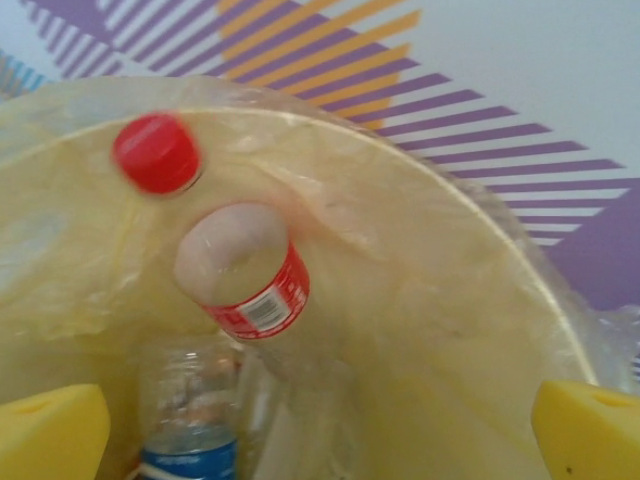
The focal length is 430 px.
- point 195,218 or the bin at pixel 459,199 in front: the bin at pixel 459,199
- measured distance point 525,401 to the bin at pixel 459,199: 86 mm
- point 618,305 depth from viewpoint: 187 mm
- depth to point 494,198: 176 mm
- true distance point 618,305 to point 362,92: 144 mm
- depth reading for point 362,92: 175 mm
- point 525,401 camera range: 171 mm
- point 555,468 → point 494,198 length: 113 mm
